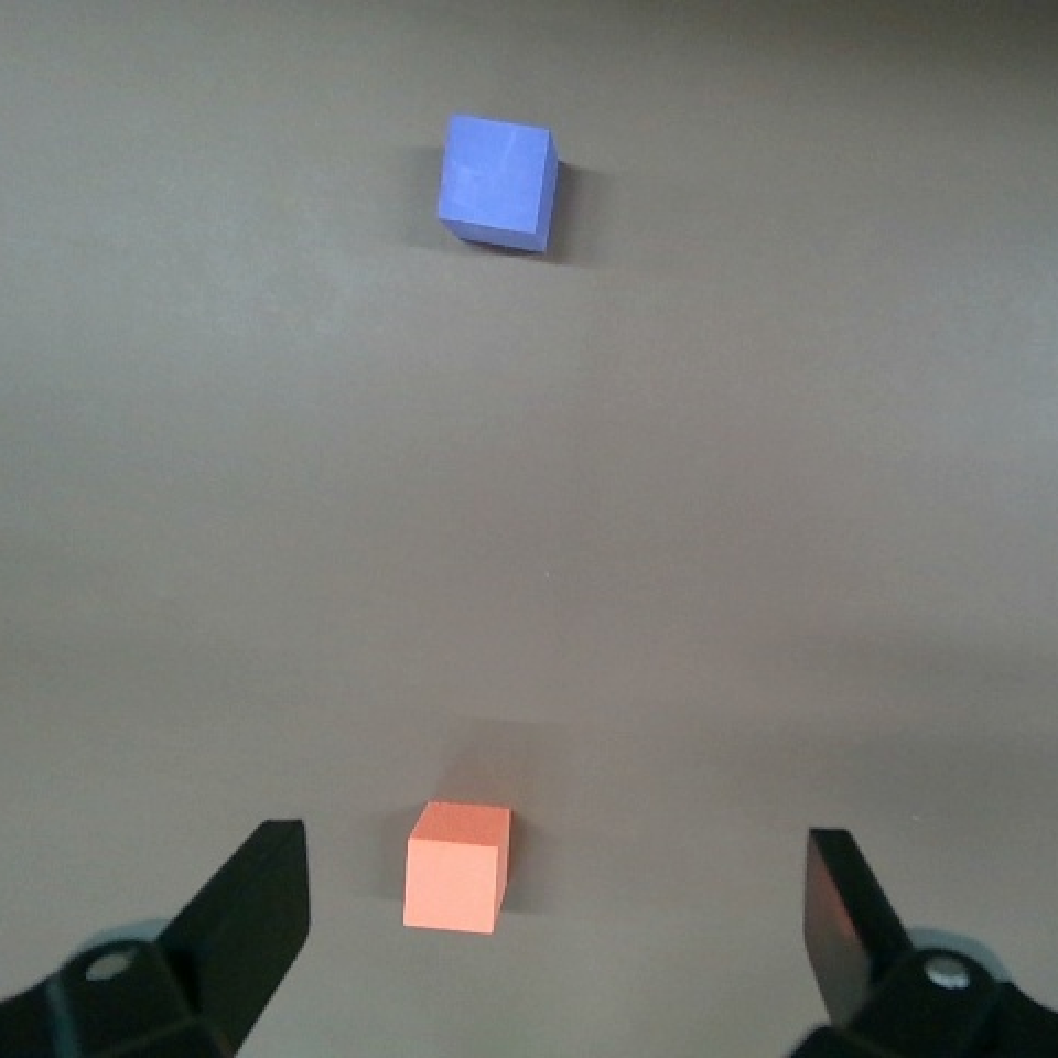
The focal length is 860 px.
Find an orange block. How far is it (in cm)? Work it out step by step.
Location: (457, 867)
Edges: (452, 932), (462, 802)
Apparent span = sqrt((462 - 452)^2 + (932 - 802)^2) = 130 px
Actual span ≈ 8.5 cm
Distance from the camera = focal length * actual span / apparent span = 860 * 8.5 / 130 = 56.2 cm
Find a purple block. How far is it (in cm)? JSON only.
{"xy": [499, 181], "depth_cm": 50.5}
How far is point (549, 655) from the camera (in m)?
0.605
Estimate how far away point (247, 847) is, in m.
0.142
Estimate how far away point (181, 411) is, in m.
0.583
